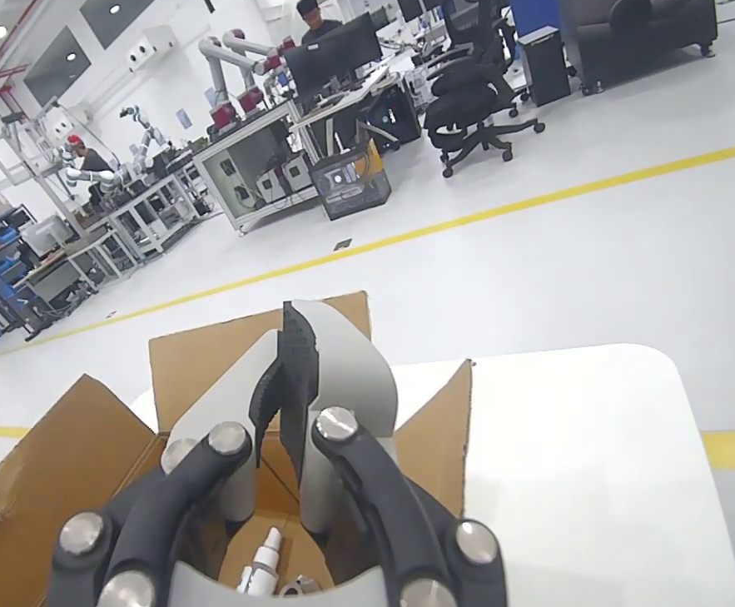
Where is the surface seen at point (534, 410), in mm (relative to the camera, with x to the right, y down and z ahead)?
(188, 123, 485)

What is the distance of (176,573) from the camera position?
55 mm

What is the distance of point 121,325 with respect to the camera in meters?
3.352

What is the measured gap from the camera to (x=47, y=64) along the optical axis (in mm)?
5679

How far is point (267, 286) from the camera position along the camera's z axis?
8.891 ft

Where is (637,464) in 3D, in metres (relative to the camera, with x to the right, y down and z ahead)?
(0.251, 0.150, 0.401)

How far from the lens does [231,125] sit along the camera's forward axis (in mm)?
3721

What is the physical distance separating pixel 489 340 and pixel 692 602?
4.043 feet

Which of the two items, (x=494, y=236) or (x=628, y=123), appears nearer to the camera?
(x=494, y=236)

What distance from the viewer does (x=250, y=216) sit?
3775 millimetres

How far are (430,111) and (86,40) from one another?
601.8cm

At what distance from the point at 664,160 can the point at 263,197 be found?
287.8 cm

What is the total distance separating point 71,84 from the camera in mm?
5785

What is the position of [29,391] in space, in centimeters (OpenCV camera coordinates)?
(-296.8, 76.4, 295.7)

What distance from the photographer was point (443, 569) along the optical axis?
0.208 ft

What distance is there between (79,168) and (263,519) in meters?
5.706

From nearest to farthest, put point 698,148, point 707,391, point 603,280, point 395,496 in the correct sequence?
point 395,496 → point 707,391 → point 603,280 → point 698,148

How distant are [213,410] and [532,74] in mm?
3681

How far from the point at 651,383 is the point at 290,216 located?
359.9 centimetres

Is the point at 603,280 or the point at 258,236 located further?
the point at 258,236

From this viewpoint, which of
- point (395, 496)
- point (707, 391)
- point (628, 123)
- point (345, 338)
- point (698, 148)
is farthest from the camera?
point (628, 123)

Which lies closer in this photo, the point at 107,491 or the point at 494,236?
the point at 107,491

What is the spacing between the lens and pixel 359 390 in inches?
3.76
